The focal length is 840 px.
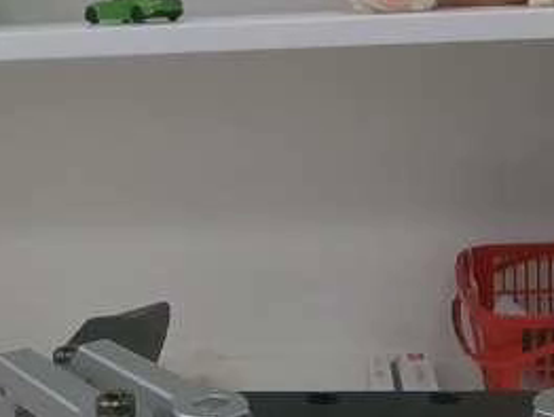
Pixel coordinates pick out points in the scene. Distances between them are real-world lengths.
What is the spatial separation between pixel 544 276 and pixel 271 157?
283mm

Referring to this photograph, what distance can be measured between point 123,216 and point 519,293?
15.39 inches

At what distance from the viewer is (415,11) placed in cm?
56.2

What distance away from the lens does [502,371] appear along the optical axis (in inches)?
25.46

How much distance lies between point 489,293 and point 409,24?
0.350 meters

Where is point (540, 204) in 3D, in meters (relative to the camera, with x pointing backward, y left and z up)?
(-0.781, -0.251, 0.004)

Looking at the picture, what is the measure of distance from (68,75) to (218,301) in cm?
26.6

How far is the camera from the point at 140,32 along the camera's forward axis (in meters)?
0.545

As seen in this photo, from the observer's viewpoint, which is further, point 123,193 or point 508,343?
point 123,193

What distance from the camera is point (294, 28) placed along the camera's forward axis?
20.91 inches

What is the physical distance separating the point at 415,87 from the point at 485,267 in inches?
7.13

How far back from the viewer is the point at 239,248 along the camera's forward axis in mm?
830

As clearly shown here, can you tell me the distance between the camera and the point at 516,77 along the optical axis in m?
0.751

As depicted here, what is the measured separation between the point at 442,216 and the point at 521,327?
0.191m

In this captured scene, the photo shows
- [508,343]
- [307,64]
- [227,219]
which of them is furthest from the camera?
[227,219]

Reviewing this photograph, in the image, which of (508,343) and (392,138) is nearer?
(508,343)

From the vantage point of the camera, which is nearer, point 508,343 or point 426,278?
point 508,343

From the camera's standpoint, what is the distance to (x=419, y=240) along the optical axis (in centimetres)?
80.5

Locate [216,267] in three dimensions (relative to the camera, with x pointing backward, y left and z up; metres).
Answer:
(-0.839, 0.058, -0.057)

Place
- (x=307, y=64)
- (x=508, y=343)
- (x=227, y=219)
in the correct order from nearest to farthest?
(x=508, y=343) < (x=307, y=64) < (x=227, y=219)

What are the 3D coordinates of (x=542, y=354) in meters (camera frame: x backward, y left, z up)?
(-0.626, -0.200, -0.109)

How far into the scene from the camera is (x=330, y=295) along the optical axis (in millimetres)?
832

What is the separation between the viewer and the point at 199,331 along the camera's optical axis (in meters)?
0.860
